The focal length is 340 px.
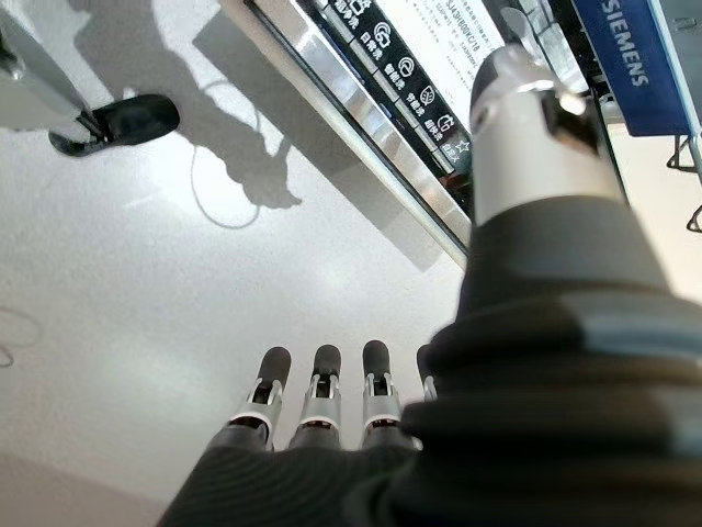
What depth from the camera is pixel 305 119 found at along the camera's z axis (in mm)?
587

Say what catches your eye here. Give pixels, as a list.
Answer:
- dishwasher door (372, 121)
